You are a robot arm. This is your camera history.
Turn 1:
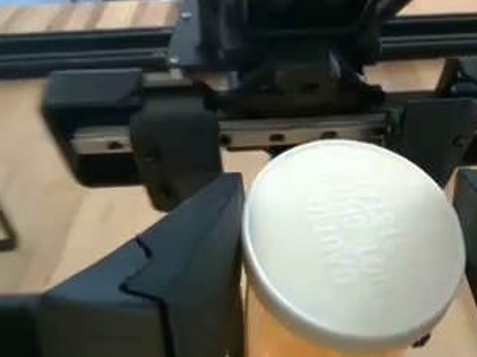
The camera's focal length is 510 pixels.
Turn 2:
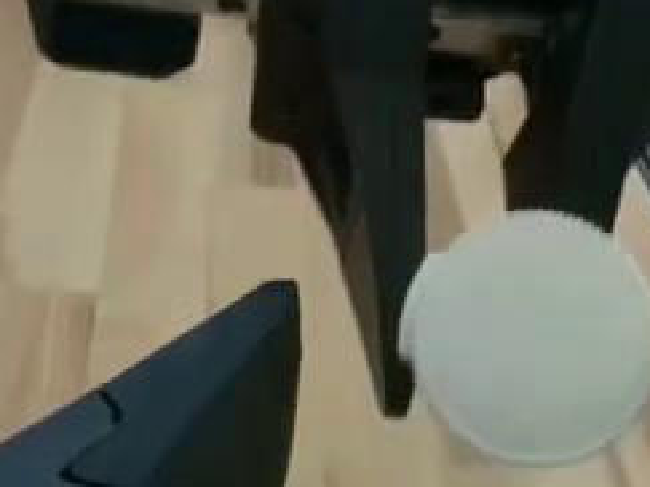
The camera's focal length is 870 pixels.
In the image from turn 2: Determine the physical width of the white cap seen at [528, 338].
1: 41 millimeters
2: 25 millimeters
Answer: 2
